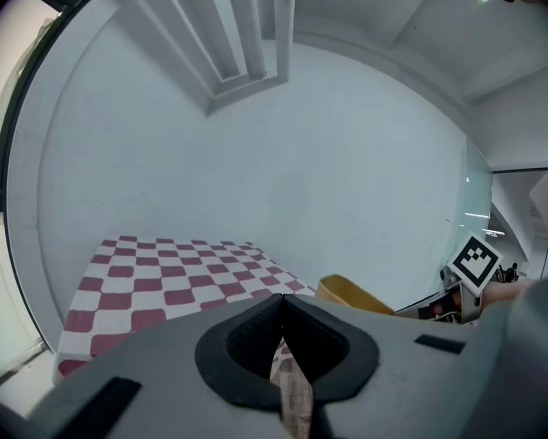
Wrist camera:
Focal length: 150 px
shallower of the spot at (331,307) and the table at (170,275): spot at (331,307)
point-to-point distance the spot at (393,259)–the container at (355,294) (cm): 114
depth of the spot at (393,259) (cm): 100
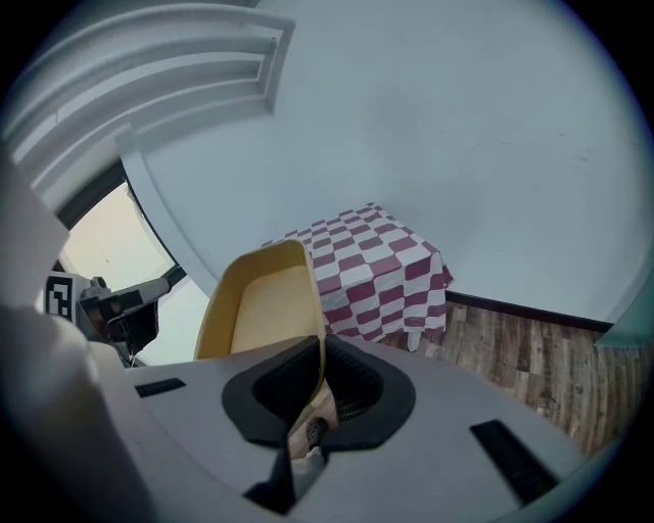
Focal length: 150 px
shallower of the container at (261,301) and the spot at (321,291): container at (261,301)
point-to-point distance the spot at (340,256)–the container at (261,301) (cm): 39
depth of the spot at (371,193) (cm): 85
